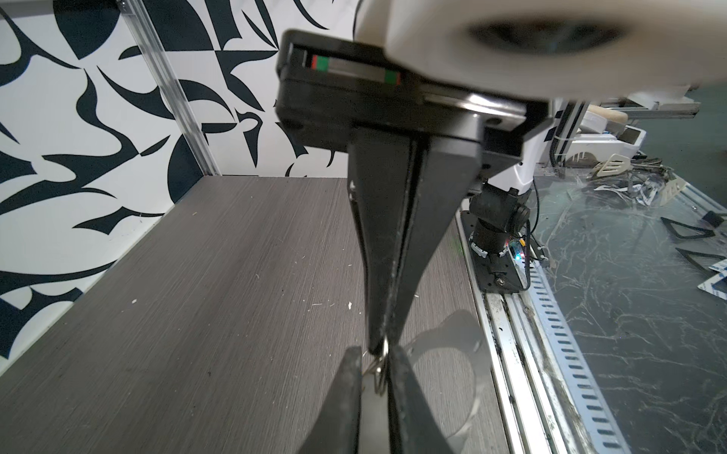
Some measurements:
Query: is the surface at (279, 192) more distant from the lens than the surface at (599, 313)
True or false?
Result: true
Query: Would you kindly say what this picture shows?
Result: A black robotic gripper holds a small shiny object between its fingers above a brown surface, with another pair of dark fingers reaching in from the bottom edge.
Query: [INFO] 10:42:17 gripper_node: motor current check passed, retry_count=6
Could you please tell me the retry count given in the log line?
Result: 6 retries
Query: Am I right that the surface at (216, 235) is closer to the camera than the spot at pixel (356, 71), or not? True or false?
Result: false
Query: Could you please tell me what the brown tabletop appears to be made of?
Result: It appears to be wood or a wood-look laminate, with a visible grain.
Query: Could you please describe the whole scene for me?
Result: Dark gripper fingers meet around a small shiny item over a brown wood-grain surface, with a white robot part looming at the top. Black-and-white patterned panels stand behind on the left. On the right, metal rails run along a dark marbled surface that has assorted items on it.
